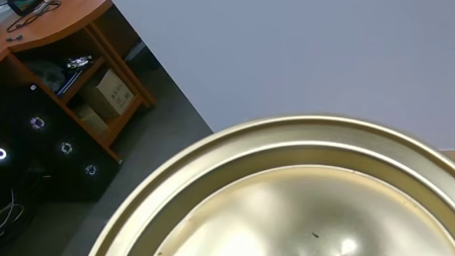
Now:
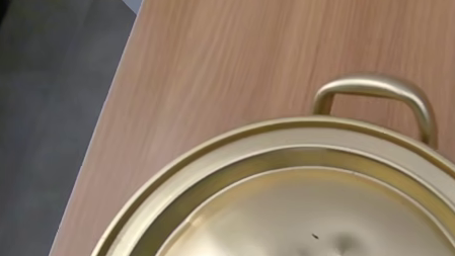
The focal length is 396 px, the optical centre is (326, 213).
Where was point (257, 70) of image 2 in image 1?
hidden
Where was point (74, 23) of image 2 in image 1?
hidden
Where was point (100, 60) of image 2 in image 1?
hidden
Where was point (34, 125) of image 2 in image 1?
out of view
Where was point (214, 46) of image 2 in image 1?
hidden
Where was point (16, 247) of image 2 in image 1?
out of view
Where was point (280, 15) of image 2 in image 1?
hidden
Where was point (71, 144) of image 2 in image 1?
out of view
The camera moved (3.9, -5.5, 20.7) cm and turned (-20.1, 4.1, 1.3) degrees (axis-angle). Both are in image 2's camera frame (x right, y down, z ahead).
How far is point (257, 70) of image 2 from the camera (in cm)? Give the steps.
Same point in image 1: hidden, so can't triangulate
Estimated depth ≈ 27.6 cm
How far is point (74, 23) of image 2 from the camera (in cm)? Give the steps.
Same point in image 1: hidden, so can't triangulate
Estimated depth ≈ 144.2 cm
